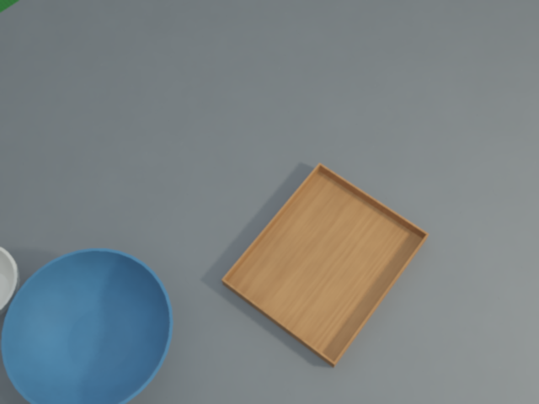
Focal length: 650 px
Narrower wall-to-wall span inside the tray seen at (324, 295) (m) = 0.139
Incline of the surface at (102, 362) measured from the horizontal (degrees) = 0
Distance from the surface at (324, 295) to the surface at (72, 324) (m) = 0.263
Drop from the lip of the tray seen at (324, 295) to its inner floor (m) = 0.015
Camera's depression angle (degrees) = 65
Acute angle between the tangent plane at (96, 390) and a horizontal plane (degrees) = 36
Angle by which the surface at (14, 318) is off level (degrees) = 71
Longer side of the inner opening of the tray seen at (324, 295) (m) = 0.169
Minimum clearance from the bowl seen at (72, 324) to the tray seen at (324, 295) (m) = 0.063
